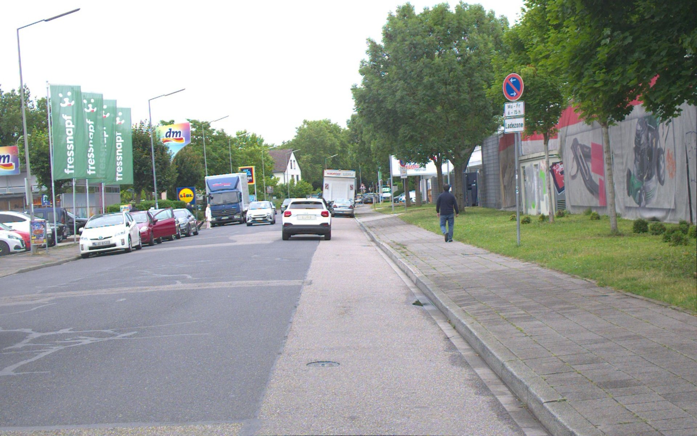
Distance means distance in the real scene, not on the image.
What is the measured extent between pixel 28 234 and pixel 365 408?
40.2 meters

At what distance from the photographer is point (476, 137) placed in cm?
7030

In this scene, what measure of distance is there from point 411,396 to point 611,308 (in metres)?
4.95

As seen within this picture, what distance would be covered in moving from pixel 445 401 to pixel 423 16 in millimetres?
53187

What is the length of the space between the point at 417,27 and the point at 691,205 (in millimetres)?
30101

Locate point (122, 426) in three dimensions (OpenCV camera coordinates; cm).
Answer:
(-149, 142, 833)

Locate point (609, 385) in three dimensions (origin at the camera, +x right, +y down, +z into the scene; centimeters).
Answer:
(186, 120, 878)

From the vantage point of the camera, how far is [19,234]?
4698 centimetres

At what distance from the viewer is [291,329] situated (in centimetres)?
1437

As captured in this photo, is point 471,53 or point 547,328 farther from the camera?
point 471,53

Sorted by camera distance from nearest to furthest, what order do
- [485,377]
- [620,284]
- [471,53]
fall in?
[485,377]
[620,284]
[471,53]

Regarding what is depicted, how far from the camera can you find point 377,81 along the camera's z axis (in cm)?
6210

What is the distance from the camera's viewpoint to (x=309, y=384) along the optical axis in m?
10.1

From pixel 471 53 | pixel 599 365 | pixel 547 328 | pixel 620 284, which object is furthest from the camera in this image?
pixel 471 53

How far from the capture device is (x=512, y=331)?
12556mm

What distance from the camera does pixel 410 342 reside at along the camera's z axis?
13.1 meters

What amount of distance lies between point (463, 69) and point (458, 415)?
4925cm

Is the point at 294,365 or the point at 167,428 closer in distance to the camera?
the point at 167,428

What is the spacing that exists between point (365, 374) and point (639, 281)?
6723 mm

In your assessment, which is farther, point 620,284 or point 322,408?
point 620,284

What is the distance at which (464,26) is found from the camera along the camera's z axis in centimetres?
5840

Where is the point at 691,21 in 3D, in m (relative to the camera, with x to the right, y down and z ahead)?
(4.42, -2.45, 15.95)

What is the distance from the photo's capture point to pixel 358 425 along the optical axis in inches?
326
